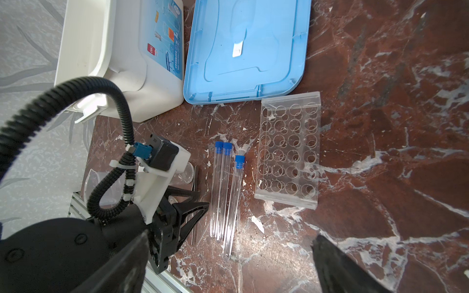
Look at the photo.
relative position of the blue lid at <258, 32> wrt fingertips in gripper coords
A) 5.7 centimeters right; 12.8 centimeters down; 28.7 centimeters forward
B) 5.7 centimeters left; 12.8 centimeters down; 28.7 centimeters forward
C) 5.7 centimeters right; 12.8 centimeters up; 28.7 centimeters forward
D) 5.7 centimeters left; 12.8 centimeters up; 28.7 centimeters forward
C
Tell me the sideways offset of the tube at <237, 180> relative to the end effector.
1.8 centimeters right.
Along the gripper's forward direction, how far do the fingertips have left to the tube at <237, 180>?
A) 25.0 centimeters
B) 16.8 centimeters
B
